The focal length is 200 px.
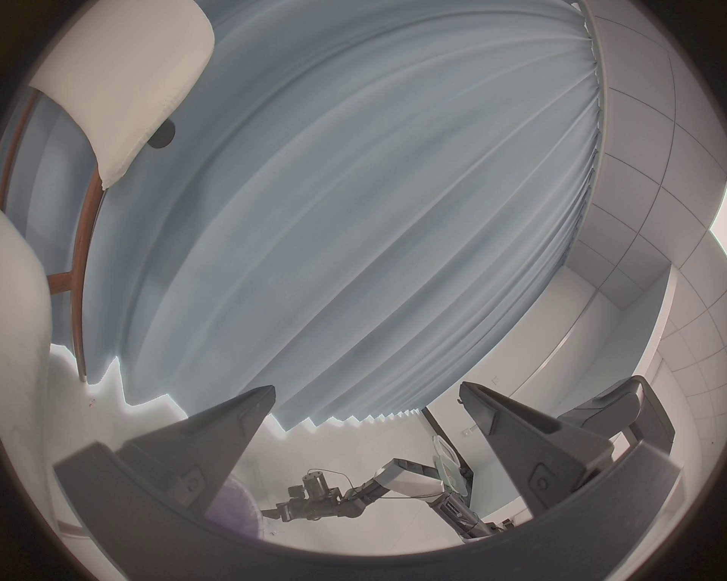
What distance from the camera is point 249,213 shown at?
223mm

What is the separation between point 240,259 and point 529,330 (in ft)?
9.041

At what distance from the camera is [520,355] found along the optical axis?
186.2cm

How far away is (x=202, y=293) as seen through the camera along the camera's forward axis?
0.879 ft

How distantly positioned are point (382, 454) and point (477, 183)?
153.1cm

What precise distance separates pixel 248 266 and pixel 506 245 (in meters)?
0.759

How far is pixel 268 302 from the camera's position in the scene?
33.0 centimetres

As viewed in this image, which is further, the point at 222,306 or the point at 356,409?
the point at 356,409

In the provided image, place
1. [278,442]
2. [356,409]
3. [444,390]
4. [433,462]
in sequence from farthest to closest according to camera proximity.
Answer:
[444,390]
[433,462]
[356,409]
[278,442]

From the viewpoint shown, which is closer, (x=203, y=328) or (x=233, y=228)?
(x=233, y=228)

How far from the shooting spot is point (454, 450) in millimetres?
1809

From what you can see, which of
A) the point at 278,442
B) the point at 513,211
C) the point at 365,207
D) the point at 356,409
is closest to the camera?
the point at 365,207

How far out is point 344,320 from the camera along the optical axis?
458 millimetres

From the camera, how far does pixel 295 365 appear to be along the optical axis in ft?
1.550

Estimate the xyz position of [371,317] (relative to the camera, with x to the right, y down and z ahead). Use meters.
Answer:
(0.016, 0.062, 0.459)

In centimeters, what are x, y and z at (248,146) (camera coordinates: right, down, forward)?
(-14.8, -18.4, 19.1)

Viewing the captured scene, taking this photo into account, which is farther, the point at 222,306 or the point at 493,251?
the point at 493,251

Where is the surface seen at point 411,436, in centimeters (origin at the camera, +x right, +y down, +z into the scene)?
(43.4, 135.8, 154.1)

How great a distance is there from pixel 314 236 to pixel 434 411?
260.4 cm

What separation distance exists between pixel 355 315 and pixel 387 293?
9.1cm

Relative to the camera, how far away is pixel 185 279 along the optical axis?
21.4 centimetres

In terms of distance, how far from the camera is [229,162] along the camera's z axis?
19.4 centimetres

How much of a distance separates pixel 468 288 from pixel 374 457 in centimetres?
115.8
